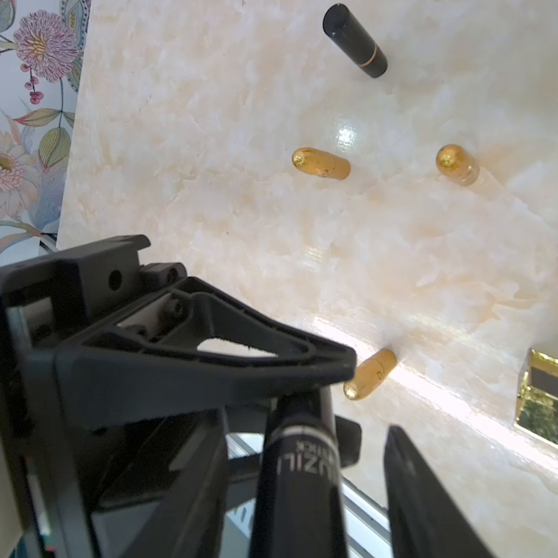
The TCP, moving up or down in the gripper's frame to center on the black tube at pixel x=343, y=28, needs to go 3.9 inches up.
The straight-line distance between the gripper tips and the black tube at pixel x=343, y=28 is 9.0 inches.
